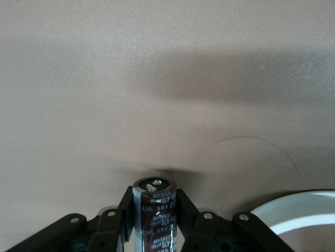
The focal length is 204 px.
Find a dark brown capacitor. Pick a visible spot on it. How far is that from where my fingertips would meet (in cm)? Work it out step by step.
Where the fingertips would meet: pixel (156, 204), depth ≈ 16.4 cm
Dark brown capacitor: pixel (155, 209), depth ≈ 12.5 cm
Forward = object depth - fingertip depth = 12.5 - 16.4 = -3.9 cm
Right of the fingertips ≈ 0.2 cm
Down from the fingertips ≈ -1.2 cm
Distance = √(forward² + right² + down²) = √((-3.9)² + 0.2² + (-1.2)²) = 4.1 cm
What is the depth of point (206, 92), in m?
0.141
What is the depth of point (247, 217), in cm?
11.0
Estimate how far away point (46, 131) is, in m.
0.170
